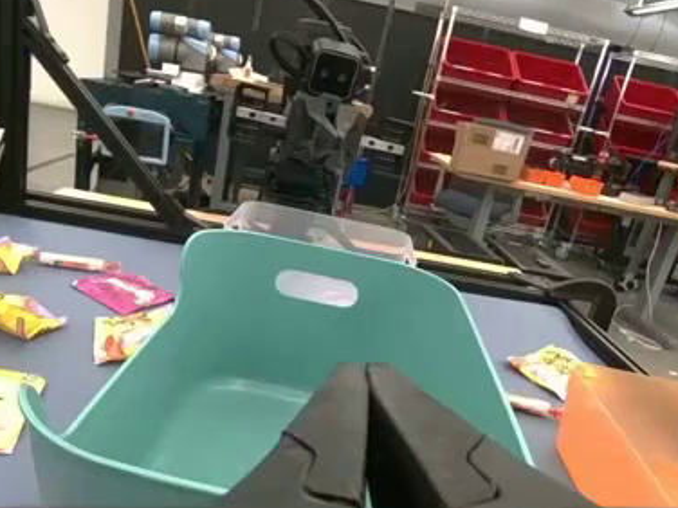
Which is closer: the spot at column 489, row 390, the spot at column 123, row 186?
spot at column 489, row 390

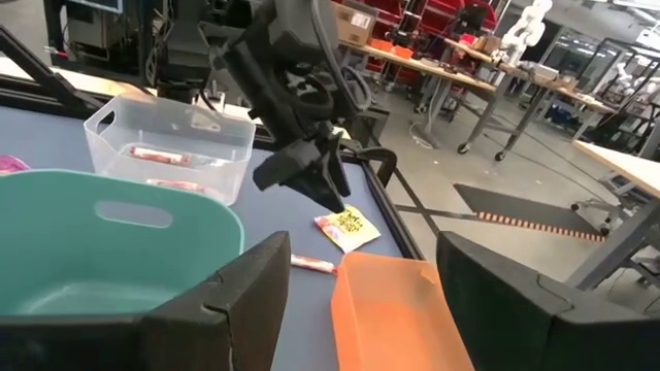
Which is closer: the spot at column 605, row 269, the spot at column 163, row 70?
spot at column 163, row 70

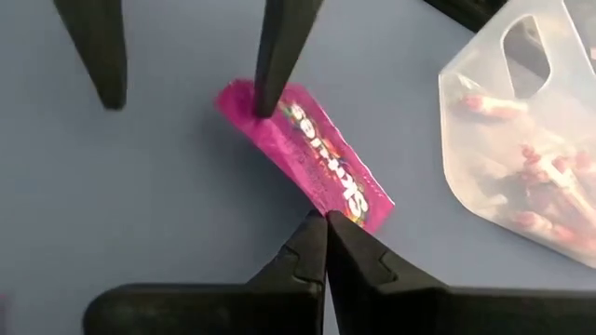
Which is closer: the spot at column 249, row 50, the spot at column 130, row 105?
spot at column 130, row 105

